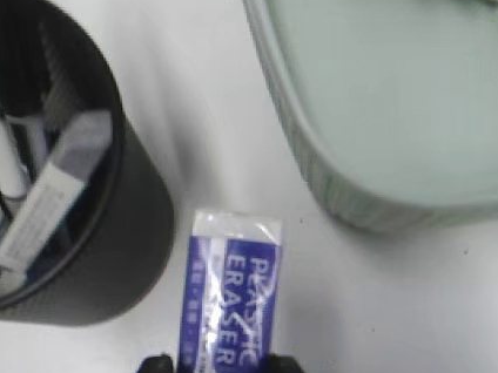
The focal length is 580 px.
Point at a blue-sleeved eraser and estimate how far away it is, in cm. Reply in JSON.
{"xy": [229, 314], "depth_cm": 11.9}
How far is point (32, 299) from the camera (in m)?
0.139
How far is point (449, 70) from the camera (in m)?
0.232
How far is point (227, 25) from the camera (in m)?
0.246
